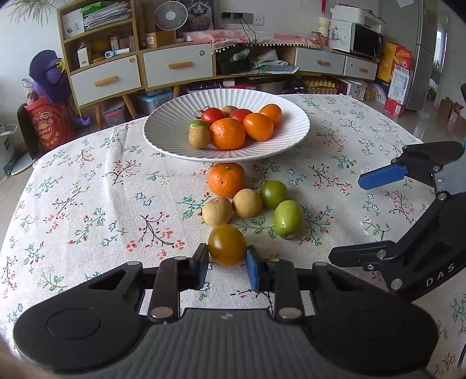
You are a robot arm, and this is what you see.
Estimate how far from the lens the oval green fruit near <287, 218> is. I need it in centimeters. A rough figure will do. approximately 17 cm
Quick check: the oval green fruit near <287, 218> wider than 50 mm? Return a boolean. false
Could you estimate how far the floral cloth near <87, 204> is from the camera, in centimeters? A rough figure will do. approximately 21 cm
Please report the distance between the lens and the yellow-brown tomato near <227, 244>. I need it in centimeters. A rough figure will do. approximately 15 cm
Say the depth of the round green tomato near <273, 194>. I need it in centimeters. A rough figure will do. approximately 19 cm
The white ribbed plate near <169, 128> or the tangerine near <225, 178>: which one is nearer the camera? the tangerine
